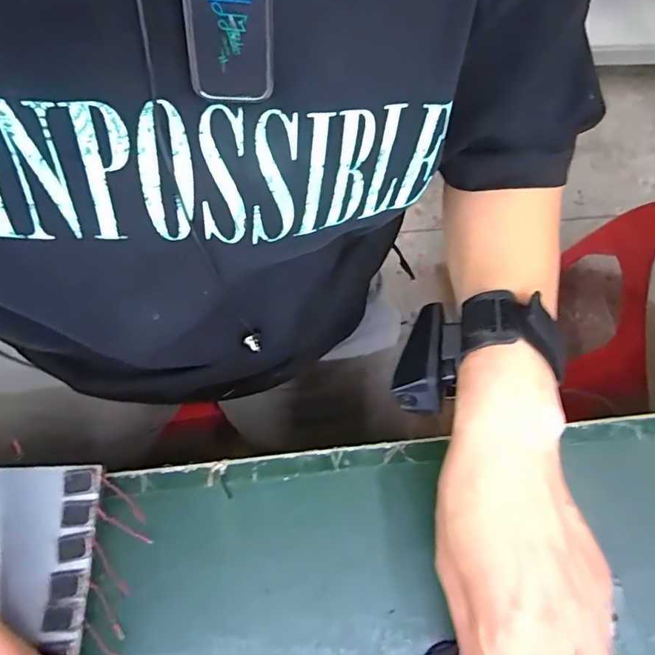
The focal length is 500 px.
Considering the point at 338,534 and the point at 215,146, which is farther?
the point at 338,534

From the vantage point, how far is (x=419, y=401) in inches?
11.32

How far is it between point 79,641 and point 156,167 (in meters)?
0.243

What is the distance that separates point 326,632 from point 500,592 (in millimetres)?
114

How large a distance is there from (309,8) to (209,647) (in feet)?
1.004

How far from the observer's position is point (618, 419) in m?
0.312

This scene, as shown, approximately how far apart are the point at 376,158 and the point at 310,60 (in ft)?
0.199

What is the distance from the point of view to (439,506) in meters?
0.250

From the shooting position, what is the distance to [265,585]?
292mm

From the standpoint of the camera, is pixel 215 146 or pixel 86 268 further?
pixel 86 268

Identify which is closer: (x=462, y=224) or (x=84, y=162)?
(x=84, y=162)

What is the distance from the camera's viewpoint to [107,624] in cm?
28.1

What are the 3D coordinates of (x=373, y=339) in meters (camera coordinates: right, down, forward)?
(0.048, 0.010, 0.497)

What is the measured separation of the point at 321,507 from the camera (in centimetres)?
30.5

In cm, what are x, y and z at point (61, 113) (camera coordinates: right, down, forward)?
(-9.0, -7.4, 17.2)

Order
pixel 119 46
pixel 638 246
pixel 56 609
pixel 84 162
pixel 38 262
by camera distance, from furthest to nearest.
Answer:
pixel 638 246 → pixel 56 609 → pixel 38 262 → pixel 84 162 → pixel 119 46

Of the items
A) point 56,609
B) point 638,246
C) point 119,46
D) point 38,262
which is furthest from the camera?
point 638,246

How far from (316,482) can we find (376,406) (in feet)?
0.619

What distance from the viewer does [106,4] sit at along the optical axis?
14.6 cm

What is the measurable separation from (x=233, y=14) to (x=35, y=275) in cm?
14.4

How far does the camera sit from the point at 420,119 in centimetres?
21.0

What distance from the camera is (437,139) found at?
22.1 cm

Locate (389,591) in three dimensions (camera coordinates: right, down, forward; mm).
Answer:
(37, 147, 293)
